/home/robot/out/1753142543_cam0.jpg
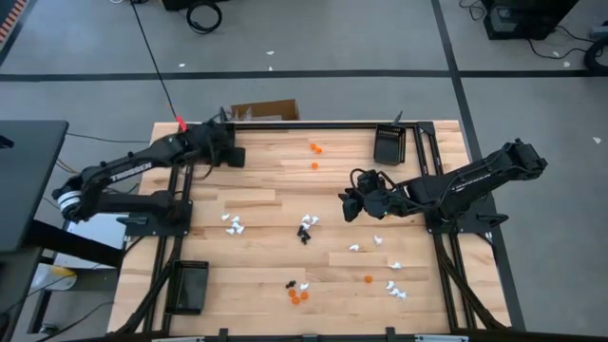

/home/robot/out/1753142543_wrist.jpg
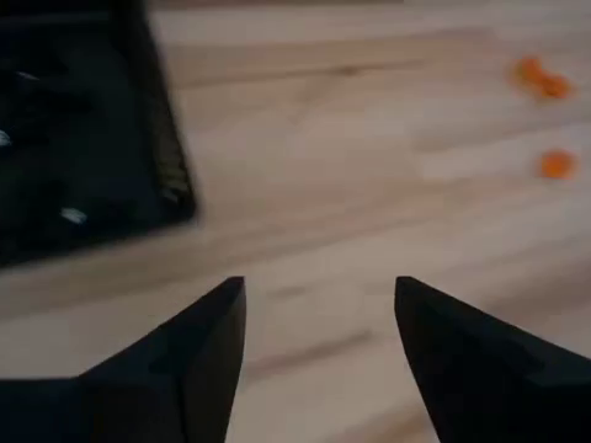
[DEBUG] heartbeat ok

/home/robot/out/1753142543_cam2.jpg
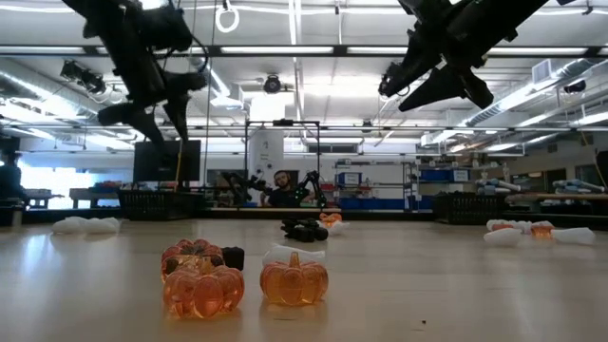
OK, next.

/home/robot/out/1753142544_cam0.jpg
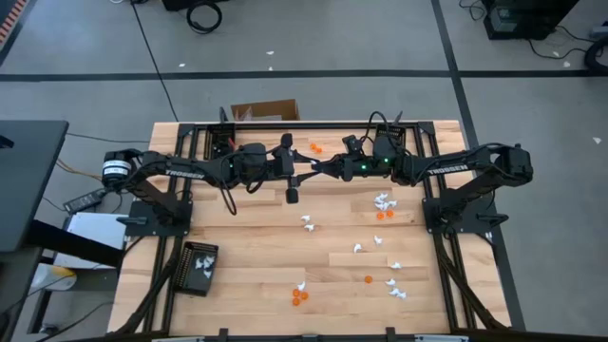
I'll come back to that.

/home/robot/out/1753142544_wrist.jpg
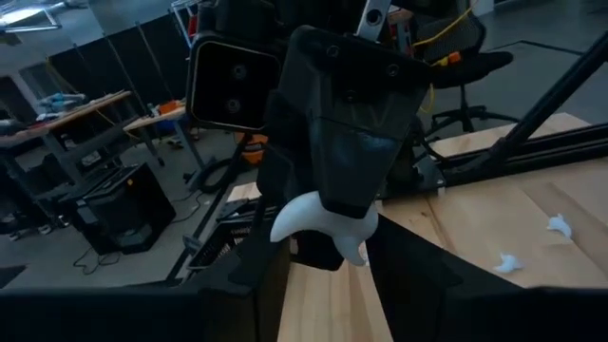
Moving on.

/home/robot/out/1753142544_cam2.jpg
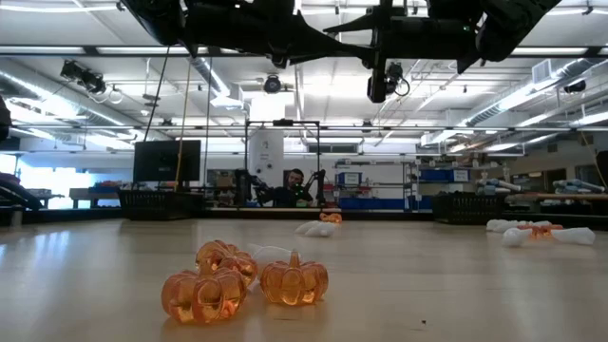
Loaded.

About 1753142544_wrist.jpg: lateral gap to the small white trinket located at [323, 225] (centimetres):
left by 0.5
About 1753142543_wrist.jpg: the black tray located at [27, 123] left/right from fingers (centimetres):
left by 14.8
